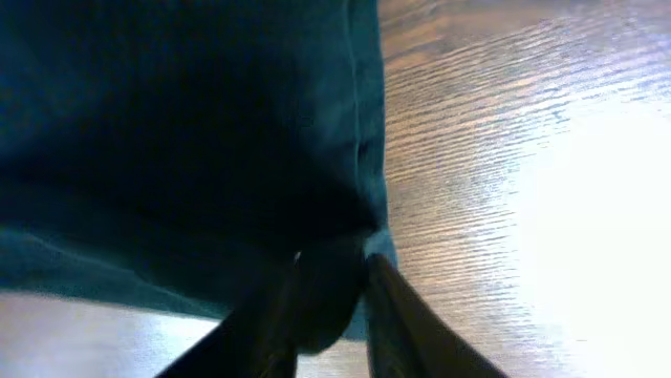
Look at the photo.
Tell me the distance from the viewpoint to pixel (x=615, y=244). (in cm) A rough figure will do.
13 cm
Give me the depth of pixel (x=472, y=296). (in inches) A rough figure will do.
6 in
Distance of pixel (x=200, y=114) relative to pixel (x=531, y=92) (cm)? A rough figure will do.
13 cm
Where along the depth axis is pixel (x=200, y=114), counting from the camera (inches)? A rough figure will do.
6 in
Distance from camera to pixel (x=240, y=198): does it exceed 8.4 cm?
yes
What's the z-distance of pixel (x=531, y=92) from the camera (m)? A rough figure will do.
0.12 m
